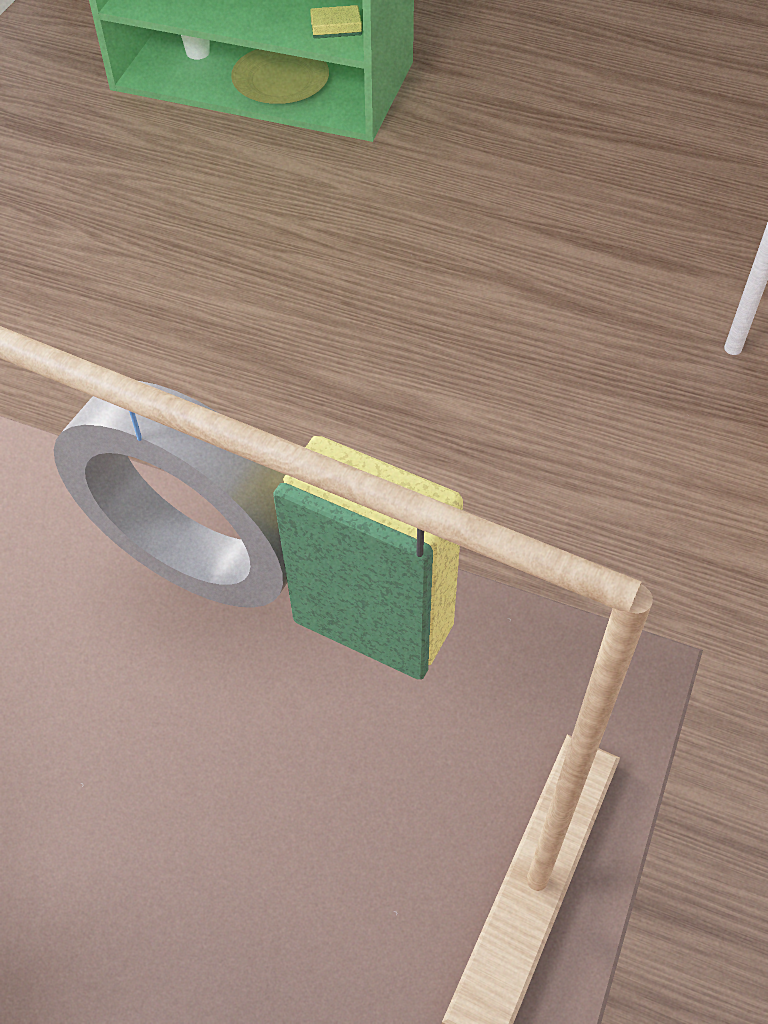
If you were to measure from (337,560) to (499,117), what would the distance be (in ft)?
6.48

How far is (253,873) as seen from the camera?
58.1cm

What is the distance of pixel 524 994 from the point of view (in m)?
0.54

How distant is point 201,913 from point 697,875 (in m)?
0.96

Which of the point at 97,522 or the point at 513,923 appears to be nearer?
the point at 97,522

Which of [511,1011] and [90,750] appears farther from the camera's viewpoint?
[90,750]

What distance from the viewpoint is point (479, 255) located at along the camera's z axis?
1.99 m

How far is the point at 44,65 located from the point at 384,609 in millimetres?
2222

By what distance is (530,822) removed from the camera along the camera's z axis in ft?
1.92

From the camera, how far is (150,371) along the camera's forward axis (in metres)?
1.84

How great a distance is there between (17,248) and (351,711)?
161.5 centimetres

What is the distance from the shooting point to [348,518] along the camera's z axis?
383 millimetres

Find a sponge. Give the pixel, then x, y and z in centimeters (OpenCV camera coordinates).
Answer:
(367, 567), at (-0.6, 1.9, 39.8)

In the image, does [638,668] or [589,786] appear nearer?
[589,786]

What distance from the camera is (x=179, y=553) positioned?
1.584 feet

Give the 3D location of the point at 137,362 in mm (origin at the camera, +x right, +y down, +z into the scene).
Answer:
(-400, -243, 1851)

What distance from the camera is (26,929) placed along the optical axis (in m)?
0.57

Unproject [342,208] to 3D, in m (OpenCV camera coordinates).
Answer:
(-0.075, -0.548, 2.059)
